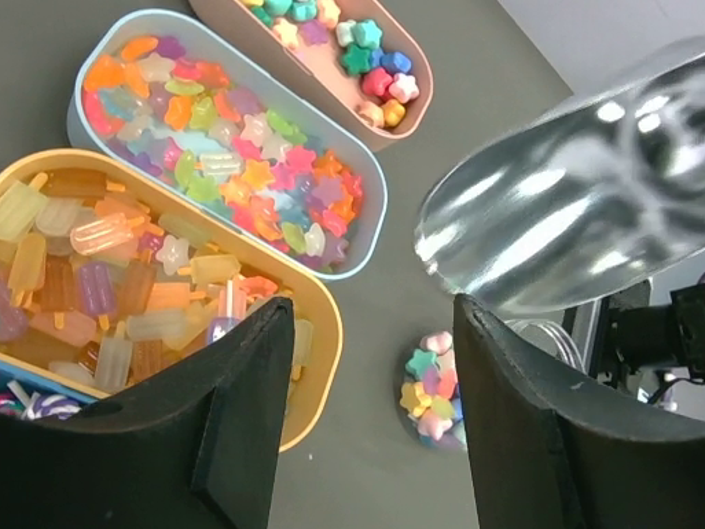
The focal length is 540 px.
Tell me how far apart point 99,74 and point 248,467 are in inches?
9.75

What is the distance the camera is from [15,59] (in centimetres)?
28.6

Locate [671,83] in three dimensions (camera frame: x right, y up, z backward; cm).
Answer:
(8.4, 4.8, -13.6)

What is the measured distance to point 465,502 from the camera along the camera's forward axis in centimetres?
40.6

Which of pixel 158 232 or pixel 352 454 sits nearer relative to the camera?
pixel 158 232

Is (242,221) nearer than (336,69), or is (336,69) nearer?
(242,221)

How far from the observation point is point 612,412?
2.77 inches

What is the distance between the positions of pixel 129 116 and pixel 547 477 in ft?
0.955

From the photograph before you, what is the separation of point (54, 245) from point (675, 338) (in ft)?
1.637

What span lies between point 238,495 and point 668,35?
0.689m

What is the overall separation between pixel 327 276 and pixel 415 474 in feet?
0.535

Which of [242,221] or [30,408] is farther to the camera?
[242,221]

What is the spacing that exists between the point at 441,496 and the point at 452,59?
0.382 m

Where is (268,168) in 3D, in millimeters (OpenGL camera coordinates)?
(-54, 62, -347)

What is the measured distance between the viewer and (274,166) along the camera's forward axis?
35.0 cm

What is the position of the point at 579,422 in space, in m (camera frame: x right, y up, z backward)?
(0.027, -0.019, -0.065)

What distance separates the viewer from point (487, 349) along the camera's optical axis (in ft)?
0.344

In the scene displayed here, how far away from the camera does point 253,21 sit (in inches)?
12.92

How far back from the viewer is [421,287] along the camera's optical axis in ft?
1.375

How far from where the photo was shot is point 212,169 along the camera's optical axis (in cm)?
32.7

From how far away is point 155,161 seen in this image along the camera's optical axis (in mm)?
303

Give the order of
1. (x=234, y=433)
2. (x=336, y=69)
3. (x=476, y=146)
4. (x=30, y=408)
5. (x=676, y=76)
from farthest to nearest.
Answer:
(x=476, y=146) > (x=336, y=69) > (x=30, y=408) > (x=676, y=76) > (x=234, y=433)

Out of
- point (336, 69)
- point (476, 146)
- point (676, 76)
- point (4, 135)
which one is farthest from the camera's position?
point (476, 146)
